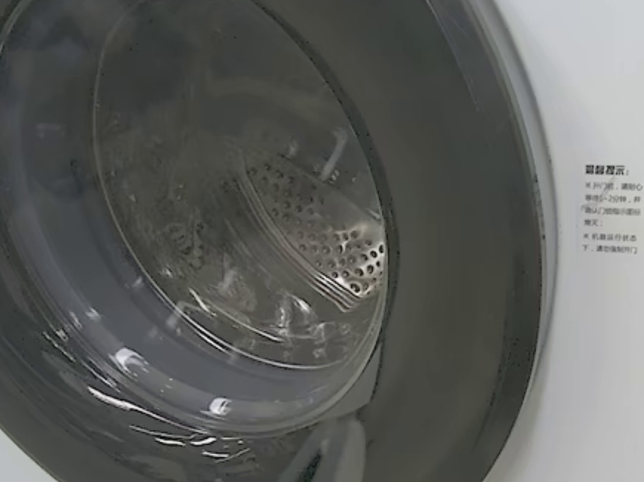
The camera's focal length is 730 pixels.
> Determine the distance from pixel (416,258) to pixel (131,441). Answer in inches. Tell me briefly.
They're about 11.1 in apart.
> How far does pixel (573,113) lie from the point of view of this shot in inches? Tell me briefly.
It's about 13.5 in away.
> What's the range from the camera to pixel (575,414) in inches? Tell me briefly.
Roughly 15.5 in.
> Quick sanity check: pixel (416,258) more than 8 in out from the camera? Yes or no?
Yes.
